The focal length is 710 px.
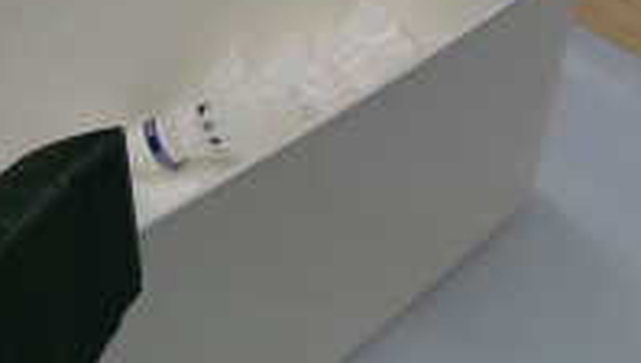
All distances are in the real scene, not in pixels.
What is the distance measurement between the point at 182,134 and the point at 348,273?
0.143 m

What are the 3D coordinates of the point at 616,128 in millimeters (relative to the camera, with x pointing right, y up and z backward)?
(158, 28, -361)

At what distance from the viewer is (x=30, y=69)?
319mm

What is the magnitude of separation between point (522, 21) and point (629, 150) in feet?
0.552

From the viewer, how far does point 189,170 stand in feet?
1.197

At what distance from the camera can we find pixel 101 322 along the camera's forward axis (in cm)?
8.9

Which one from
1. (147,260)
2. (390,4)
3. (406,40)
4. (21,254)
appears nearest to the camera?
(21,254)

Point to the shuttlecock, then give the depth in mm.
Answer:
(270, 92), 337 mm

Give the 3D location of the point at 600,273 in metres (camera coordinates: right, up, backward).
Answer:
(0.125, -0.041, -0.307)

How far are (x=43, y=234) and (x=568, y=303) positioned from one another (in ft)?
0.871

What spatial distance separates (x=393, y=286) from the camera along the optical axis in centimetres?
27.6

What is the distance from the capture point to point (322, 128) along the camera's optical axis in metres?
0.179

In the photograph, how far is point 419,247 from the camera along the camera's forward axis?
0.271 m

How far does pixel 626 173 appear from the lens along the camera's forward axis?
0.340 metres

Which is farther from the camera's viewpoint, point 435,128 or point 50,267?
point 435,128

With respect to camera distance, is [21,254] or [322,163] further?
[322,163]

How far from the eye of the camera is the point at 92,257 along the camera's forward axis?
85 millimetres

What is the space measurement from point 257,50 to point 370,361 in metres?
0.179
